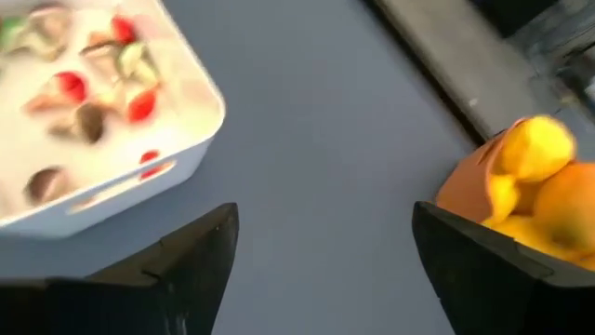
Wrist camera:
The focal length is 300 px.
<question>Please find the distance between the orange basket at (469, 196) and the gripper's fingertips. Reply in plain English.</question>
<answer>Straight-line range from the fingertips to the orange basket at (469, 196): 214 mm.</answer>
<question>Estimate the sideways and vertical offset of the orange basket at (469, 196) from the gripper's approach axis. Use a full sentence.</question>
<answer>To line the gripper up with the orange basket at (469, 196) in its own frame, it should move 143 mm to the right and 63 mm down.</answer>
